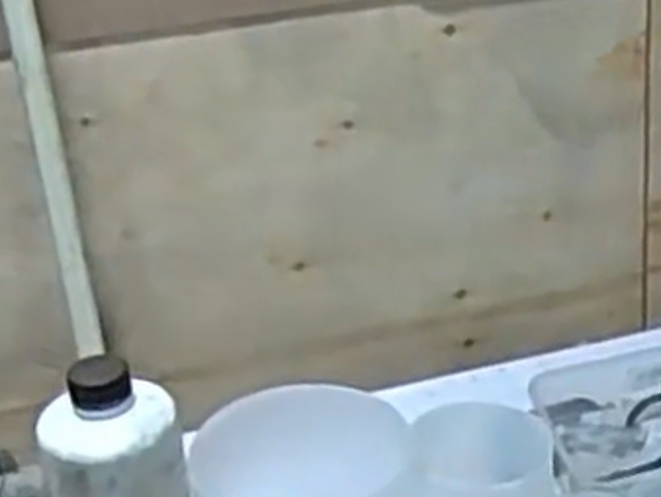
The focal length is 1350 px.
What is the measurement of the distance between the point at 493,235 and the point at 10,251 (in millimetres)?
368

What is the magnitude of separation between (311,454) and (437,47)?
36.8cm

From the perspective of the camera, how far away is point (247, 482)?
72.3 centimetres

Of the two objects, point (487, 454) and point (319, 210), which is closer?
point (487, 454)

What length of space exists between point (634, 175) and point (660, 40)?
11.3 centimetres

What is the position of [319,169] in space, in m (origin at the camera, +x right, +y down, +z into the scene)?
(-0.008, -0.059, 1.006)

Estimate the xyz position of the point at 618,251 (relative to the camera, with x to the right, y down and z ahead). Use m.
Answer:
(0.238, 0.002, 1.099)

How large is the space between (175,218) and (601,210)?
0.345 metres

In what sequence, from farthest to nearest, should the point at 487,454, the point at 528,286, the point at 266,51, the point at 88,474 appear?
the point at 528,286, the point at 266,51, the point at 487,454, the point at 88,474

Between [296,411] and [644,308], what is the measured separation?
0.474 metres

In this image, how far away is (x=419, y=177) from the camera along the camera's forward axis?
1.026 metres

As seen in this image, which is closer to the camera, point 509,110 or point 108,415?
point 108,415

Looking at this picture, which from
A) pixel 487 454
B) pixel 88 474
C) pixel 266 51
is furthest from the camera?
pixel 266 51

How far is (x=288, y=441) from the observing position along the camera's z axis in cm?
74.0

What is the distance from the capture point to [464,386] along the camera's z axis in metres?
0.930

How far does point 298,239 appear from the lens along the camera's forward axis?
3.362 feet

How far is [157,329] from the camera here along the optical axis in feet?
3.329

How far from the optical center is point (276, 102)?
975mm

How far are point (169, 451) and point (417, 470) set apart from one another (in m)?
0.139

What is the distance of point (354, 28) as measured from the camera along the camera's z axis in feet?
3.161

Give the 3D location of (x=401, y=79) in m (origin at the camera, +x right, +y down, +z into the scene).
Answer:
(0.053, -0.124, 0.990)

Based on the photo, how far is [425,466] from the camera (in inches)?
29.16

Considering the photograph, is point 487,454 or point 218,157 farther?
point 218,157
